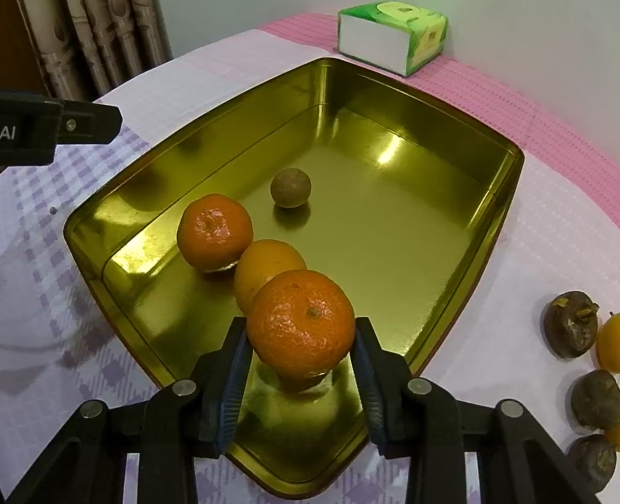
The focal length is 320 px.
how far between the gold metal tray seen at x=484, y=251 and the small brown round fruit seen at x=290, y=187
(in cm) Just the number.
11.4
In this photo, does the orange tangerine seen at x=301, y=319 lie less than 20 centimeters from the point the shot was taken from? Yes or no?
Yes
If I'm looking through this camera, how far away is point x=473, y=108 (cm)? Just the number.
28.4
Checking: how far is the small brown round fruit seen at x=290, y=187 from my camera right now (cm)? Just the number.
18.7
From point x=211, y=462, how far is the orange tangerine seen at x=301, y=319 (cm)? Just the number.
9.0
